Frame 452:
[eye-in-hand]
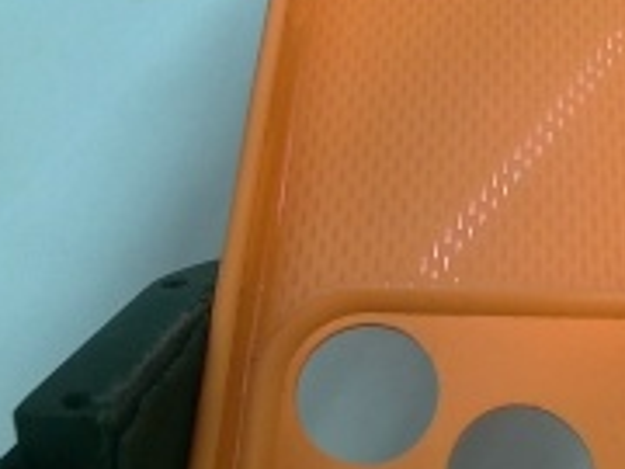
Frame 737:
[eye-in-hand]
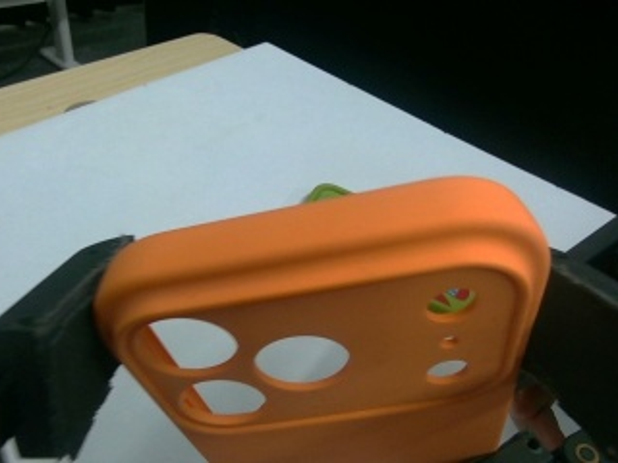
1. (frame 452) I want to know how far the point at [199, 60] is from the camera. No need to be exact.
20 cm
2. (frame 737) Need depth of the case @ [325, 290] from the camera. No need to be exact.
6 cm
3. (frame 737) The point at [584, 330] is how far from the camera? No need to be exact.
7 cm
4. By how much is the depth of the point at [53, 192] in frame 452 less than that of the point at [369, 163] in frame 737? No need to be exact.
20 cm
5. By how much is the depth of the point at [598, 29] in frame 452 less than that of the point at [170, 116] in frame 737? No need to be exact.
27 cm
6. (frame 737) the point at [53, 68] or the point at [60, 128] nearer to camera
The point at [60, 128]
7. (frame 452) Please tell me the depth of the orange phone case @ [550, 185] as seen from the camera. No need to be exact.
9 cm
